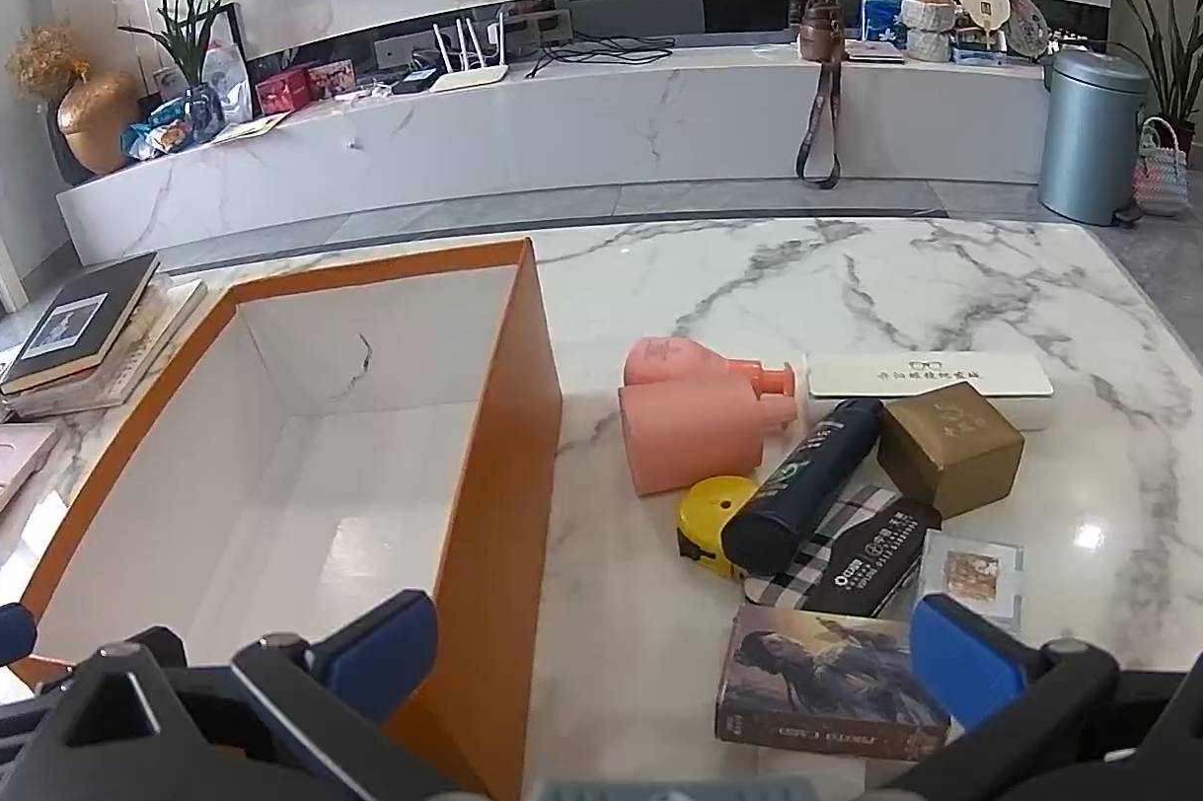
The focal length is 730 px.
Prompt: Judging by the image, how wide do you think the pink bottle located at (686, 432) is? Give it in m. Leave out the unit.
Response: 0.053

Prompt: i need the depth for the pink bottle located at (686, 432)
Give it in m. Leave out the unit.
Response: 0.381

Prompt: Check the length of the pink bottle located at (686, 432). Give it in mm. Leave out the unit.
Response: 91

